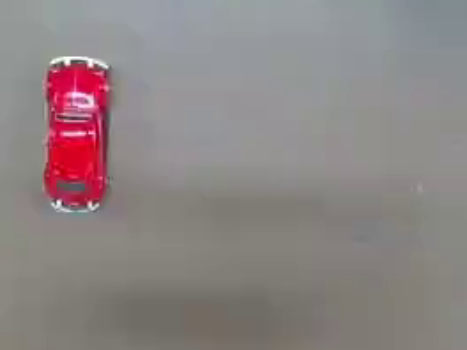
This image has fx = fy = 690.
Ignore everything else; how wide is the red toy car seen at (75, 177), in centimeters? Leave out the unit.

4.1

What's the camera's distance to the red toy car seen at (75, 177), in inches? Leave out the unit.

20.0

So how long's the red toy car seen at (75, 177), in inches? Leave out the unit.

4.5

